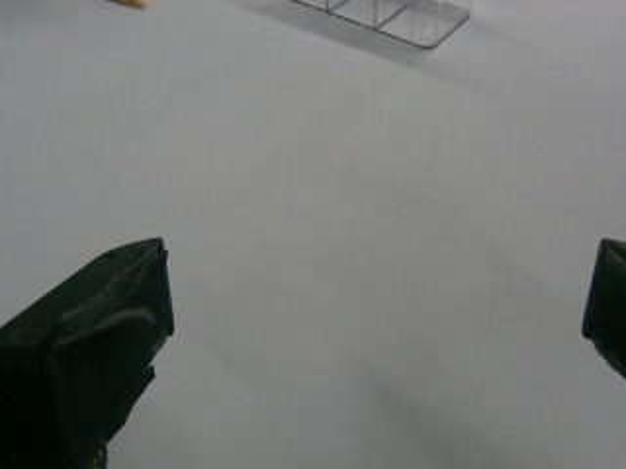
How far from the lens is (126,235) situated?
8.12 inches

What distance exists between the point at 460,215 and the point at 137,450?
161 millimetres

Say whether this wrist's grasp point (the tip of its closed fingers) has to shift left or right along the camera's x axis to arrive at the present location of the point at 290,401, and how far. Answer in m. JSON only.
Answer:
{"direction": "left", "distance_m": 0.023}

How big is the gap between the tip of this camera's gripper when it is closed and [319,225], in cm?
8.9

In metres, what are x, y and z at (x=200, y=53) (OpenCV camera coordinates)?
(-0.075, -0.122, 0.289)

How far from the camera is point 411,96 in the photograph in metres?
0.246

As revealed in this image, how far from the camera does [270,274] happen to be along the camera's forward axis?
0.186 meters

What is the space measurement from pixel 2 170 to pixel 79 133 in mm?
43

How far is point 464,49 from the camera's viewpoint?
0.267 meters

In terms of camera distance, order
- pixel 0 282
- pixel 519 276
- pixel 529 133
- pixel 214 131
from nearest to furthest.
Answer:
pixel 519 276
pixel 0 282
pixel 529 133
pixel 214 131

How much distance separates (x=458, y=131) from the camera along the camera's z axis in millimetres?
226

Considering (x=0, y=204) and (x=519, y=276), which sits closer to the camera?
(x=519, y=276)

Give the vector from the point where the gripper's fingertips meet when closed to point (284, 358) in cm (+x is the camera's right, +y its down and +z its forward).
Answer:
(-2.6, 4.1, 5.3)

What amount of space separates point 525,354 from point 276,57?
0.227 metres

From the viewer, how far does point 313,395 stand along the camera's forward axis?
0.156 m

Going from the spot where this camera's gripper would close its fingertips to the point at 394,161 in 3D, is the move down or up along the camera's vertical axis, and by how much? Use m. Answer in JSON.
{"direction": "up", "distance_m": 0.044}

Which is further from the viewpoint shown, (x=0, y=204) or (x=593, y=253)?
(x=0, y=204)

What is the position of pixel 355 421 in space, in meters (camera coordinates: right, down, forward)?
(0.015, 0.066, 0.149)

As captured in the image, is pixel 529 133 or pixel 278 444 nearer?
pixel 278 444

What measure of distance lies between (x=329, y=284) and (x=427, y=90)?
13.9cm

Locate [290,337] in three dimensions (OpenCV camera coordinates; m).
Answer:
(-0.009, 0.041, 0.169)

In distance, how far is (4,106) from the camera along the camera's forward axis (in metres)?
0.274

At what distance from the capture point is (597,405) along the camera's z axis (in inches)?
5.63

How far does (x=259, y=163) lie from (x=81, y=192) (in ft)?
0.305

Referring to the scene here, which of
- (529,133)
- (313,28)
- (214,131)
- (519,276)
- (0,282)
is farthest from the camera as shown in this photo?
(313,28)

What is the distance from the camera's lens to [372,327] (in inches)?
6.62

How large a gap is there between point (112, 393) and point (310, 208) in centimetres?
14.3
